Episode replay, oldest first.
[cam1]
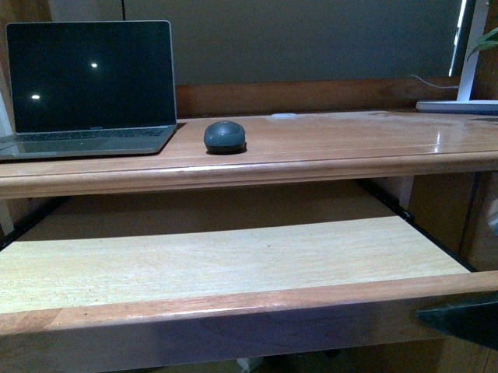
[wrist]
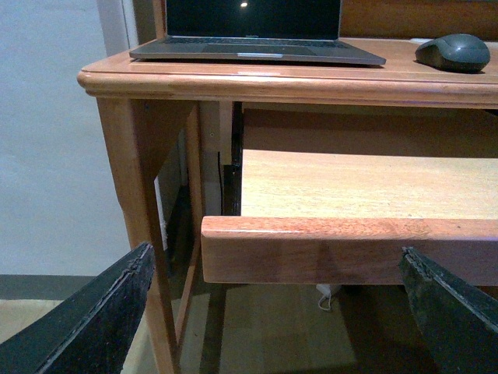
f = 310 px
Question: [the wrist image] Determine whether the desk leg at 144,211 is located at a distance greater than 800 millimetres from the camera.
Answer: no

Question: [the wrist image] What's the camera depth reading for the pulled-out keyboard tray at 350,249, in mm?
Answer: Roughly 205 millimetres.

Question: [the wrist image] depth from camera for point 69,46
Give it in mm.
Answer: 560 millimetres from the camera.

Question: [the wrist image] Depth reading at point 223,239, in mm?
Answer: About 201 millimetres from the camera.

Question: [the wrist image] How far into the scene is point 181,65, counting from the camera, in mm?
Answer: It's 331 millimetres away.

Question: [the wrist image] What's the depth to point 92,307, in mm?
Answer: Roughly 70 millimetres from the viewpoint.

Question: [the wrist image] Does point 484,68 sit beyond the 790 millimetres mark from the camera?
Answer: no

